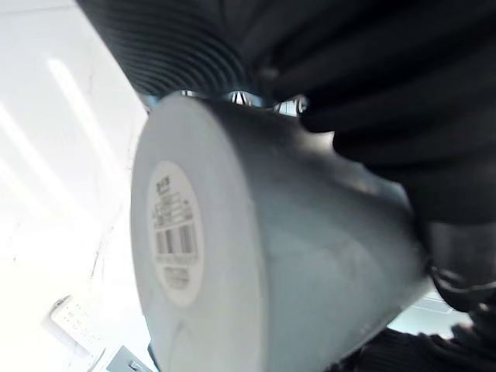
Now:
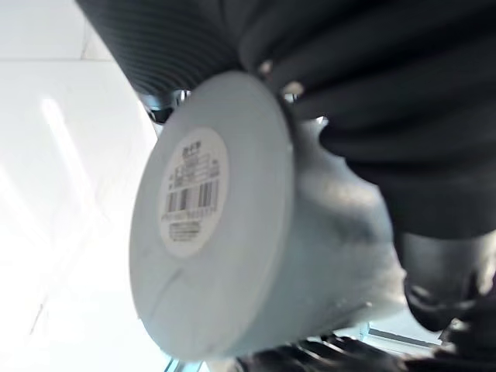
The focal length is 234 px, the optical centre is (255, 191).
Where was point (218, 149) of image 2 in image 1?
moved
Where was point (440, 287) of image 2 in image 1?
on the gripper
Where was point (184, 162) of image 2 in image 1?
moved
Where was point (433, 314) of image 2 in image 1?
on the gripper
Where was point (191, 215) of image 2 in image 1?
moved
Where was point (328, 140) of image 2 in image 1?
on the gripper
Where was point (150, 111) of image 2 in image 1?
on the gripper
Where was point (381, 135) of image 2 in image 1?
on the gripper
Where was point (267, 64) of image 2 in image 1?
on the gripper
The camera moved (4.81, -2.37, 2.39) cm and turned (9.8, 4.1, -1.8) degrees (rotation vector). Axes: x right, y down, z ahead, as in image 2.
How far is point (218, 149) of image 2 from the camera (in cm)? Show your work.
Match in image 1: it moved, so can't triangulate
Estimated depth ≈ 7.7 cm
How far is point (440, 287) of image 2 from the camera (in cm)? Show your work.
Match in image 1: it moves with the camera, so can't triangulate
Estimated depth ≈ 7.0 cm
